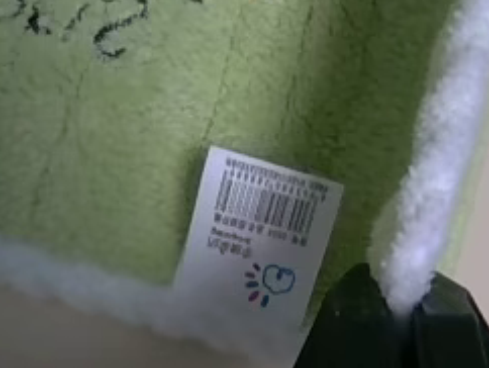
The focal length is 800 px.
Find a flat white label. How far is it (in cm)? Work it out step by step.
Location: (259, 227)
Opposite edges: (232, 317), (277, 166)
Apparent size = sqrt((277 - 232)^2 + (317 - 166)^2) = 158 px
Real size ≈ 2.7 cm
Depth = focal length * real size / apparent size = 800 * 2.7 / 158 = 13.7 cm
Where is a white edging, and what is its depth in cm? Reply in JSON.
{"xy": [475, 17], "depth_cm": 10.8}
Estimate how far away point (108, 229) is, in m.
0.142
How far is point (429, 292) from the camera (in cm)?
10.2
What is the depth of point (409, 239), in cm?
10.2
